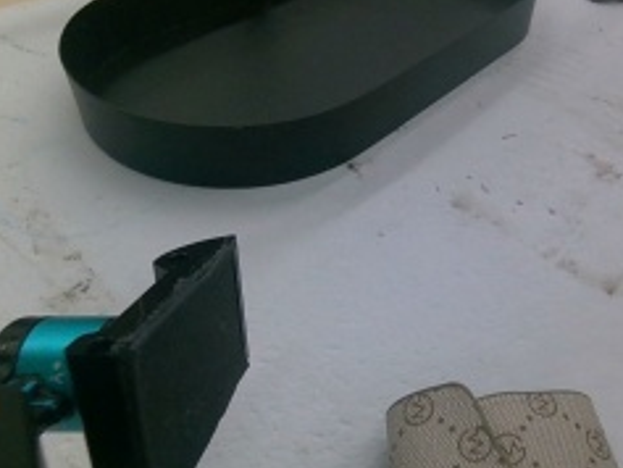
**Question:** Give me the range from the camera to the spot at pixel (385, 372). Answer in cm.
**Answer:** 18.1

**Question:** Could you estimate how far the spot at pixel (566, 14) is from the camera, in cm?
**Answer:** 38.6

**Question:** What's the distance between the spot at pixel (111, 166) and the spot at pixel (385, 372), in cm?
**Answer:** 15.3

